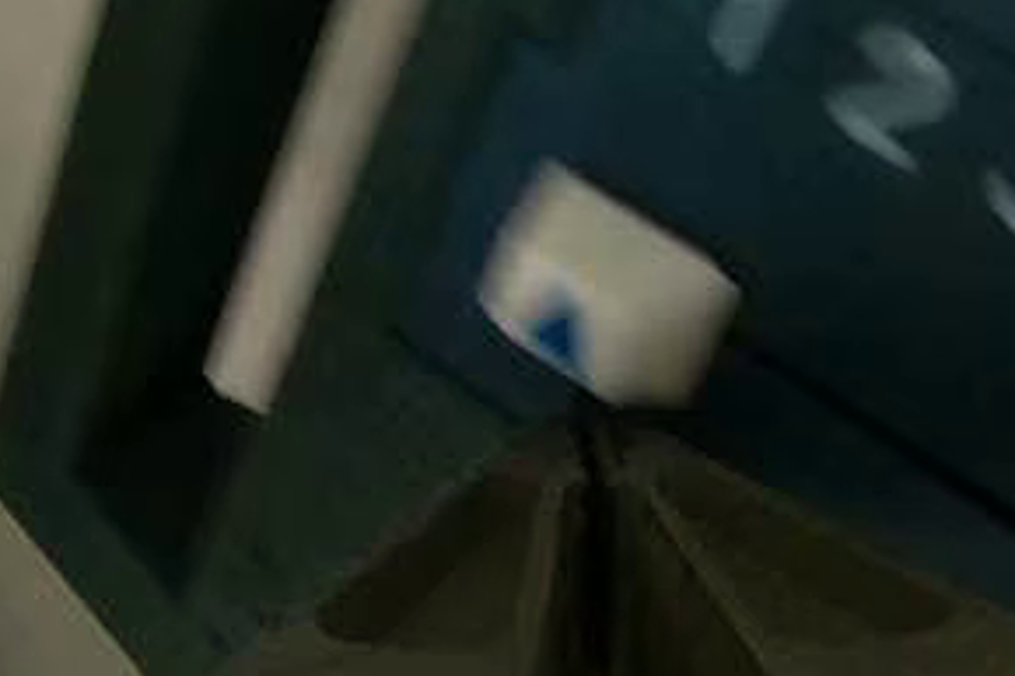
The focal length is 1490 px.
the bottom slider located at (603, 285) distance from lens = 13.3 centimetres.
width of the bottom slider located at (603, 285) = 1.6 centimetres.
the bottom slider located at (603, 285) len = 2.2 centimetres.
